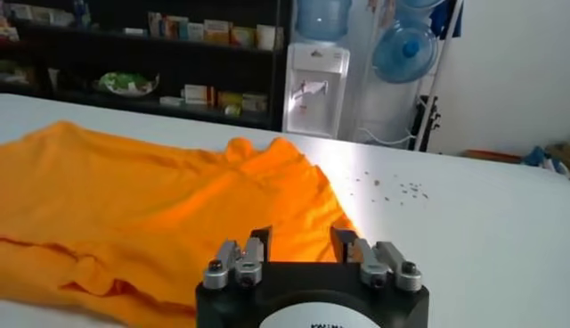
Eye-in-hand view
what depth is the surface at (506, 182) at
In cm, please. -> Approximately 48.2 centimeters.
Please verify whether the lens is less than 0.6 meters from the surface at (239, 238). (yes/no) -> yes
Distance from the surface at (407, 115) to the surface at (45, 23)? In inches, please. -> Around 85.8 inches.
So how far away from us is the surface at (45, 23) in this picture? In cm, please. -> Close to 169.6 centimeters.
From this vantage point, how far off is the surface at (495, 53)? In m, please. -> The surface at (495, 53) sits about 1.561 meters away.
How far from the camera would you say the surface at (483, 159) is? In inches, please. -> Estimated at 69.7 inches.
